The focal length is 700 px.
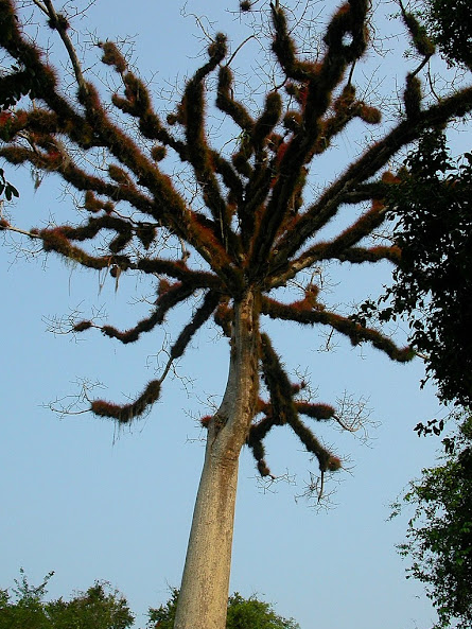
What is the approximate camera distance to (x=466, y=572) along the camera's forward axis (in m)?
12.8

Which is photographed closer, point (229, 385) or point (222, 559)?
point (222, 559)

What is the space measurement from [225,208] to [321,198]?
57.7 inches

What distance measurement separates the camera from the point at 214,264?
10.3m

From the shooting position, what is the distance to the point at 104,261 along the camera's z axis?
11.3 metres

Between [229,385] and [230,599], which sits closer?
[229,385]

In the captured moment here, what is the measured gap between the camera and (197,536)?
8.55 m

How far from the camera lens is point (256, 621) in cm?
1758

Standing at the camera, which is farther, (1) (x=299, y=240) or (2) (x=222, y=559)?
(1) (x=299, y=240)

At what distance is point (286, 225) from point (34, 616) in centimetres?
946

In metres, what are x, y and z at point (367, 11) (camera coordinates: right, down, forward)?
(1.59, -3.66, 8.49)

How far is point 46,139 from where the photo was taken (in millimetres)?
10090

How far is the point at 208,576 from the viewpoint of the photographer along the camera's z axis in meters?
8.20

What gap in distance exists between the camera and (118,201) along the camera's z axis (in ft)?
34.9

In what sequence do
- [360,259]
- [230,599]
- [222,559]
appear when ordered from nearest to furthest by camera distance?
[222,559] → [360,259] → [230,599]

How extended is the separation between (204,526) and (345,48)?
6133 millimetres

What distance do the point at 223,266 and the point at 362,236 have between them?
7.94 ft

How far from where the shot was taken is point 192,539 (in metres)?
8.59

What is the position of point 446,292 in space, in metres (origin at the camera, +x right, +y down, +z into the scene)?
(1.93, -0.20, 6.46)

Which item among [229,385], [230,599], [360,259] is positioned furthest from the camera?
[230,599]

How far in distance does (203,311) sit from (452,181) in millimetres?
6949

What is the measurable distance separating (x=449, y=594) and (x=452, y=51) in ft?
33.3

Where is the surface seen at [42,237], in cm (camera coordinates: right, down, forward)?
(-298, -120, 1086)
